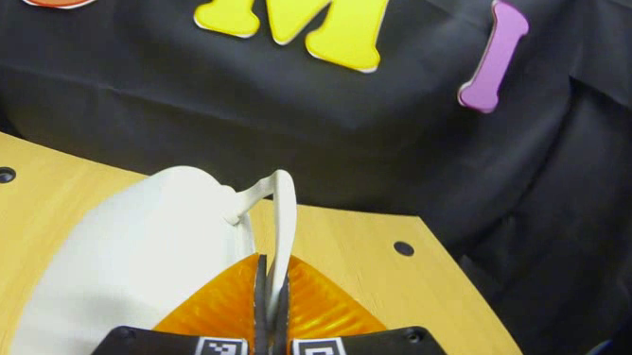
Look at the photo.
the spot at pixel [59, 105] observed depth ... 0.438 metres
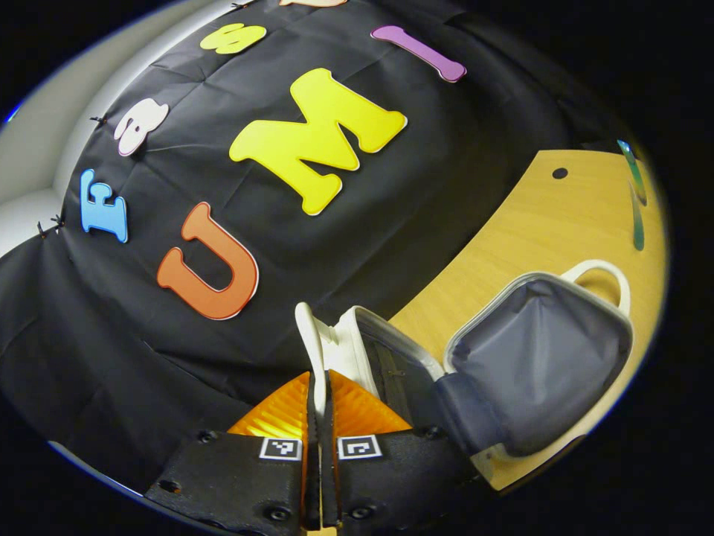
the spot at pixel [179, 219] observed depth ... 0.493 metres
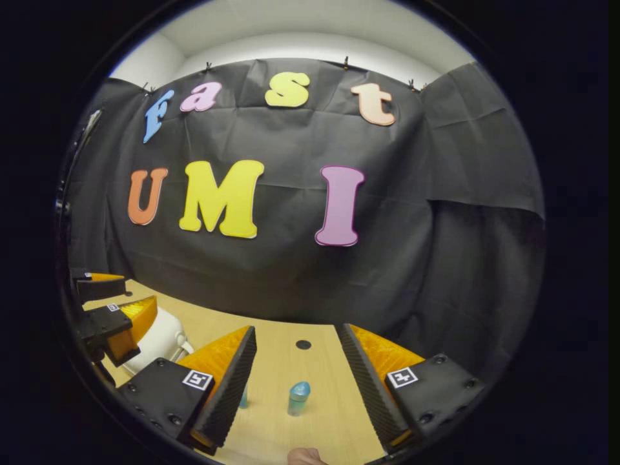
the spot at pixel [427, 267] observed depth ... 0.890 metres
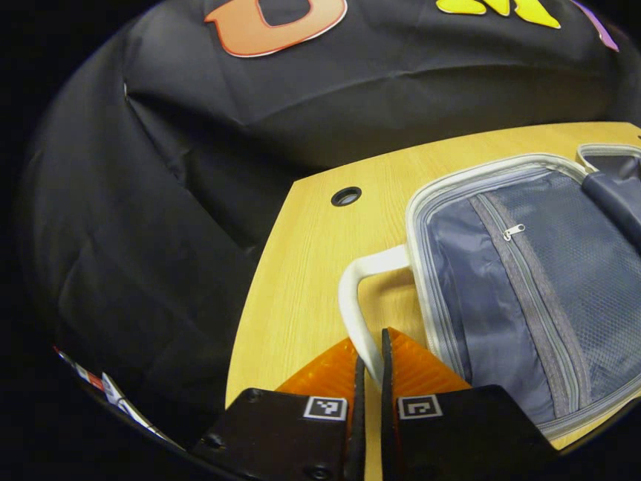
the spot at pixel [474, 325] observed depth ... 0.143 metres
